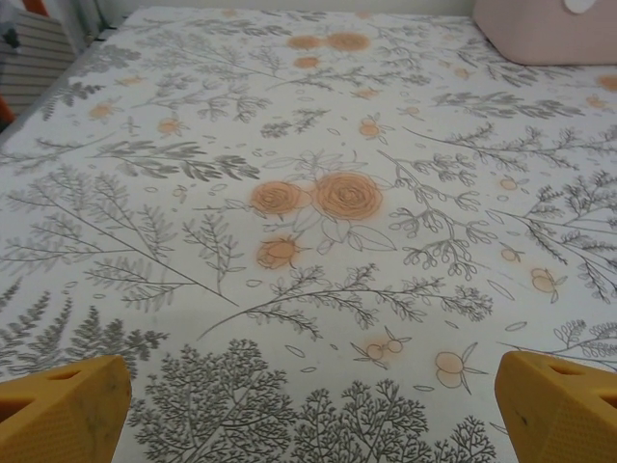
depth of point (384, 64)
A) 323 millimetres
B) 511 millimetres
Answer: A
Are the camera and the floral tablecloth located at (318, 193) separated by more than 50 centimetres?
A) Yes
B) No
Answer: B
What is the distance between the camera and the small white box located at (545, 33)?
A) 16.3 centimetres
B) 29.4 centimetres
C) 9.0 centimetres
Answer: B
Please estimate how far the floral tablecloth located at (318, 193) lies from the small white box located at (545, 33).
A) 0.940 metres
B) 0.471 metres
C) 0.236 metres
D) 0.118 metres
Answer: C
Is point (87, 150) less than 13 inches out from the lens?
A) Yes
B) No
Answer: A
